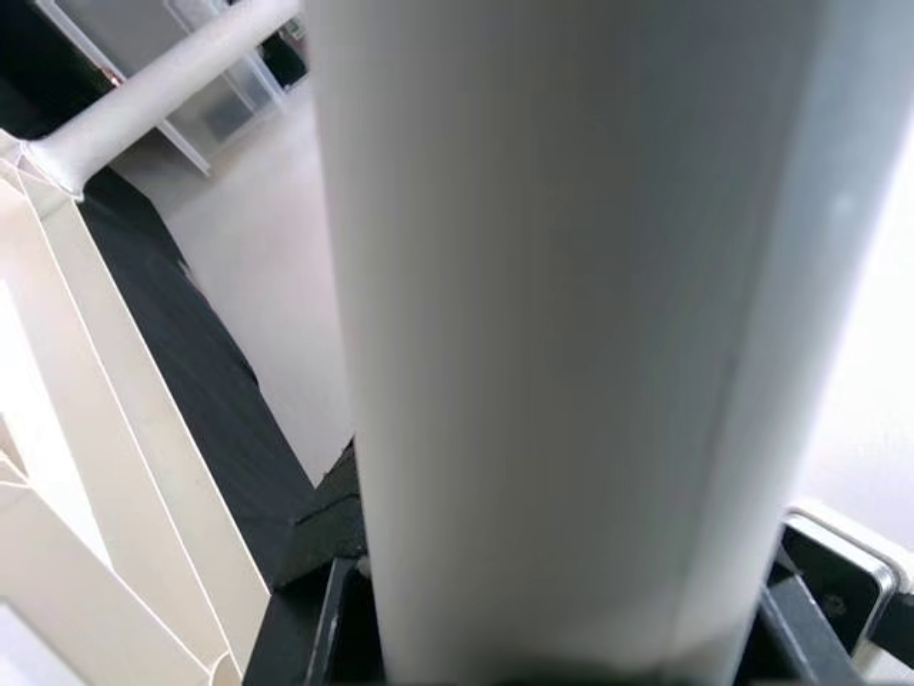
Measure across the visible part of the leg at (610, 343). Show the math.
Actual span: about 4.3 cm
Endpoints: (346, 343), (836, 343)
Span in pixels = 836 - 346 = 490 px
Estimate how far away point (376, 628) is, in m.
0.06
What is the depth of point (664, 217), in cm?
4.0
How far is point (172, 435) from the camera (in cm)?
33.8
